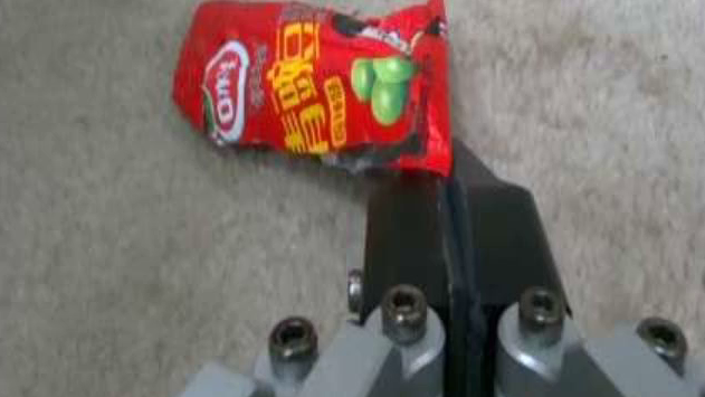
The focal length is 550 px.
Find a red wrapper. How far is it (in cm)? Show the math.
Position in the image: (297, 77)
Opposite edges: (173, 91), (447, 84)
Size in the image = √((447 − 173)² + (91 − 84)²) = 274 px
Physical size ≈ 7.1 cm
Distance = focal length × physical size ÷ size in the image = 550 × 7.1 ÷ 274 = 14.3 cm
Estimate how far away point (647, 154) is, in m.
0.147
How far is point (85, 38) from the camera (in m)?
0.152
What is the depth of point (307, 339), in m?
0.091
